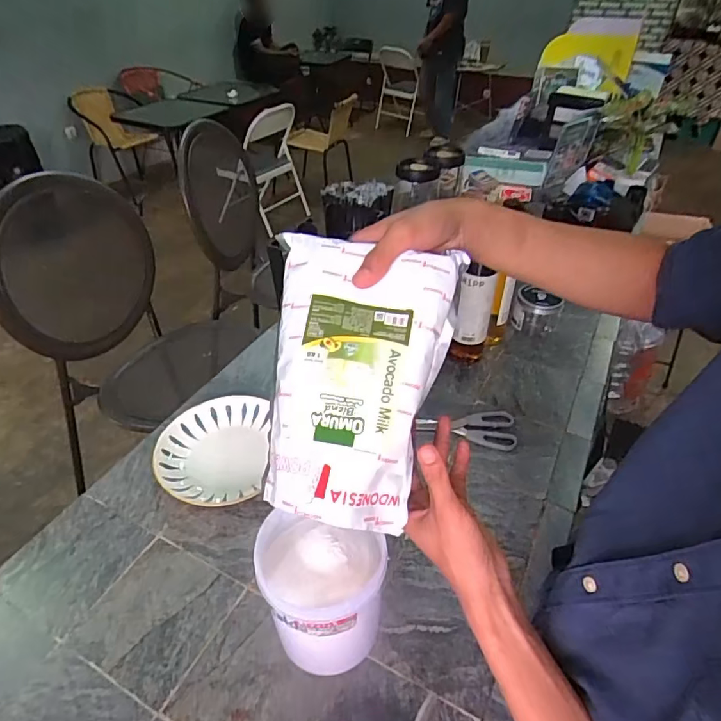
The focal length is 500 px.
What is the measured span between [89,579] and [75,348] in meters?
0.712

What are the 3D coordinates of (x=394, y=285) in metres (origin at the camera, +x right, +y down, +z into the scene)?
(0.029, -0.066, 0.433)

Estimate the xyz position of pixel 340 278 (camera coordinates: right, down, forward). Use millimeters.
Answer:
(-17, -72, 436)

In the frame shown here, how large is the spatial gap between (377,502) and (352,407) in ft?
0.263

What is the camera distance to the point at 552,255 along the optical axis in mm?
512

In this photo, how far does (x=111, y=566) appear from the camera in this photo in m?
0.645

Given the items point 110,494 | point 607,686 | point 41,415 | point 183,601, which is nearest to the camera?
point 607,686

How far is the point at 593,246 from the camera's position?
0.514 metres

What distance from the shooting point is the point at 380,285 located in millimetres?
433

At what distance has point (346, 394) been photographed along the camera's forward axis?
39.8 centimetres

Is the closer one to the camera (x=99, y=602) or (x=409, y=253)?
(x=409, y=253)

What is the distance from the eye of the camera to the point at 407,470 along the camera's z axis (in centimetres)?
41.8

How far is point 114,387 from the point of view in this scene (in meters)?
1.290

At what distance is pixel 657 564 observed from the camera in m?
0.356

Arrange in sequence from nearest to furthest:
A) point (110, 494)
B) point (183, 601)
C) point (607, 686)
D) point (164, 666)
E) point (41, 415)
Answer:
point (607, 686), point (164, 666), point (183, 601), point (110, 494), point (41, 415)

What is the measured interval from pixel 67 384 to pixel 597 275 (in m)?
1.157

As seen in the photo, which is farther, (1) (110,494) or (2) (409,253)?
(1) (110,494)

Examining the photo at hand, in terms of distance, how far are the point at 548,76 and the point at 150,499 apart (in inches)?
97.16

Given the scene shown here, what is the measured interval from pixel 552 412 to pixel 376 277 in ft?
1.822

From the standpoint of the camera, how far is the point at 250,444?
791mm

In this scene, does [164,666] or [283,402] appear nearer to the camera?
[283,402]

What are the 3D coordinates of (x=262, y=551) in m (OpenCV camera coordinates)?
(-0.098, 0.191, 0.497)

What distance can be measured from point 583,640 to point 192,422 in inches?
24.26
